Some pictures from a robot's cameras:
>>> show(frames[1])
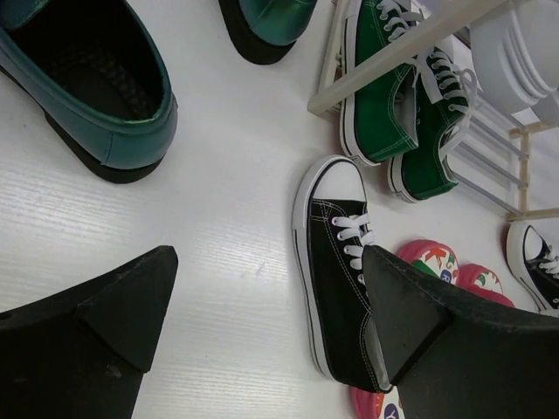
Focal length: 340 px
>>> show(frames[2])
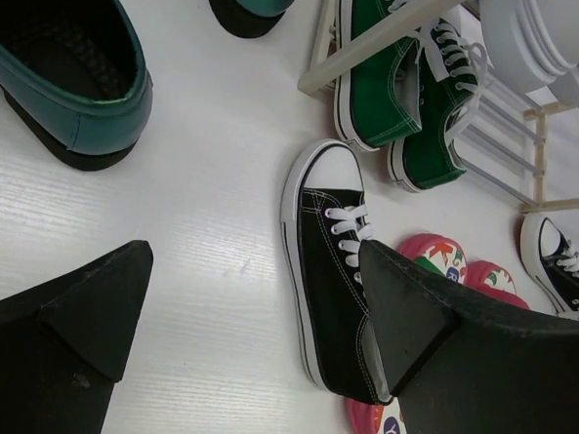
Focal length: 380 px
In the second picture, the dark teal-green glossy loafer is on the left.
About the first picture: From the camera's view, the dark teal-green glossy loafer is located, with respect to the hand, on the left.
